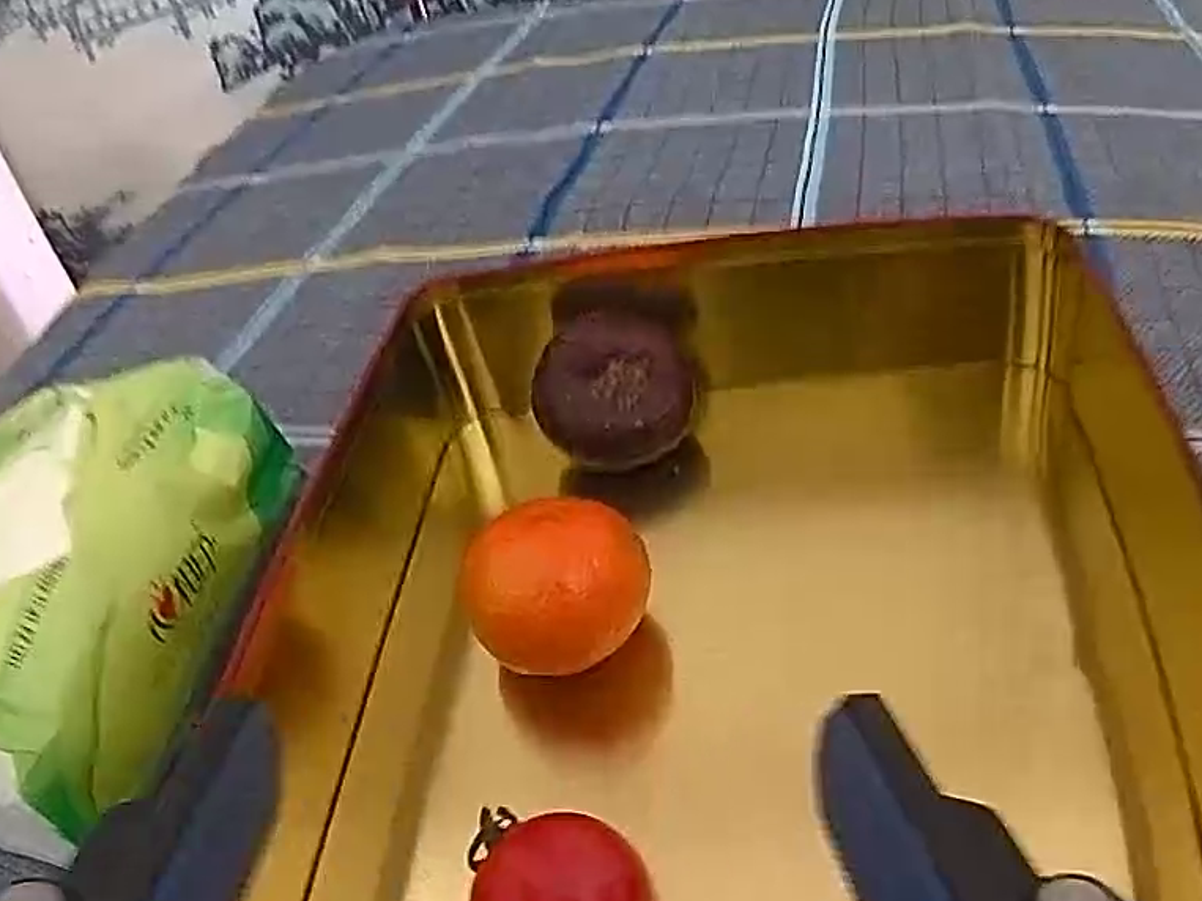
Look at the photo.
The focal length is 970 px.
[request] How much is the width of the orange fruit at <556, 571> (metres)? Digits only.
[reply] 0.038
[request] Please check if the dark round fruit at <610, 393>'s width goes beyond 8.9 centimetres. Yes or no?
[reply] No
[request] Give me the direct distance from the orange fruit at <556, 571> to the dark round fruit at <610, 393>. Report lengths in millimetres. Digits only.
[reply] 65
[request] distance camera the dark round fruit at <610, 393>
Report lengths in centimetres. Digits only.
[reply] 24.0
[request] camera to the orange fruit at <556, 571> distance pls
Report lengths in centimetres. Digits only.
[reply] 19.0
